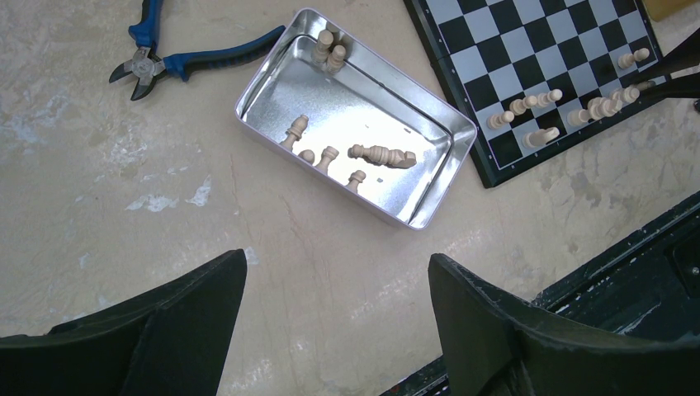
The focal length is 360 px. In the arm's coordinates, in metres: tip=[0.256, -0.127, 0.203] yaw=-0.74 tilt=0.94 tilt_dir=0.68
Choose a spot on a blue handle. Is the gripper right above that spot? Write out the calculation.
Blue handle: pixel (183, 63)
Spot straight below the gripper: (304, 241)
Offset right in the picture ~ -0.107 m
Offset up in the picture ~ 0.150 m
Picture right, in the arm's axes = (cos(yaw), sin(yaw)) = (cos(-0.74), sin(-0.74)) = (0.738, -0.674)
Picture up, in the arm's axes = (-sin(yaw), cos(yaw)) = (0.674, 0.738)
Move = offset right * picture right + offset up * picture up = -0.107 * (0.738, -0.674) + 0.150 * (0.674, 0.738) = (0.022, 0.183) m
New position = tip + move = (0.256, -0.127) + (0.022, 0.183) = (0.278, 0.056) m
Length of the move = sqrt(0.022**2 + 0.183**2) = 0.184 m
Lined up (within 0.02 m)? 0.184 >= 0.02, so no
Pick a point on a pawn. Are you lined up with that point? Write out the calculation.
Pawn: pixel (300, 124)
Spot straight below the gripper: (304, 241)
Offset right in the picture ~ -0.008 m
Offset up in the picture ~ 0.107 m
Picture right, in the arm's axes = (cos(yaw), sin(yaw)) = (cos(-0.74), sin(-0.74)) = (0.738, -0.674)
Picture up, in the arm's axes = (-sin(yaw), cos(yaw)) = (0.674, 0.738)
Move = offset right * picture right + offset up * picture up = -0.008 * (0.738, -0.674) + 0.107 * (0.674, 0.738) = (0.066, 0.084) m
New position = tip + move = (0.256, -0.127) + (0.066, 0.084) = (0.322, -0.043) m
Length of the move = sqrt(0.066**2 + 0.084**2) = 0.107 m
Lined up (within 0.02 m)? 0.107 >= 0.02, so no
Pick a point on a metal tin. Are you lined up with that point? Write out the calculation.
Metal tin: pixel (368, 107)
Spot straight below the gripper: (304, 241)
Offset right in the picture ~ 0.060 m
Offset up in the picture ~ 0.132 m
Picture right, in the arm's axes = (cos(yaw), sin(yaw)) = (cos(-0.74), sin(-0.74)) = (0.738, -0.674)
Picture up, in the arm's axes = (-sin(yaw), cos(yaw)) = (0.674, 0.738)
Move = offset right * picture right + offset up * picture up = 0.060 * (0.738, -0.674) + 0.132 * (0.674, 0.738) = (0.133, 0.057) m
New position = tip + move = (0.256, -0.127) + (0.133, 0.057) = (0.389, -0.070) m
Length of the move = sqrt(0.133**2 + 0.057**2) = 0.145 m
Lined up (within 0.02 m)? 0.145 >= 0.02, so no
